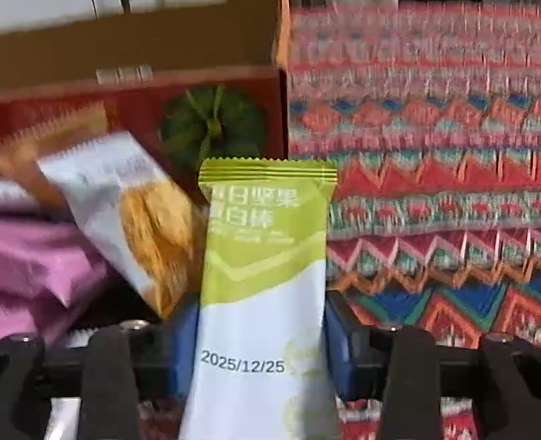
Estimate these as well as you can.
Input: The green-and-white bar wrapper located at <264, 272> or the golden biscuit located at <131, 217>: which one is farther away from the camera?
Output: The golden biscuit
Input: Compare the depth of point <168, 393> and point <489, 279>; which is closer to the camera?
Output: Point <168, 393>
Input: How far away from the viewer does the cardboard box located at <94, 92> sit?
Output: 24.8 centimeters
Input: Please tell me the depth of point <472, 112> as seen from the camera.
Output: 35.1 centimeters
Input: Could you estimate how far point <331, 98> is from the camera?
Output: 38.4 centimeters
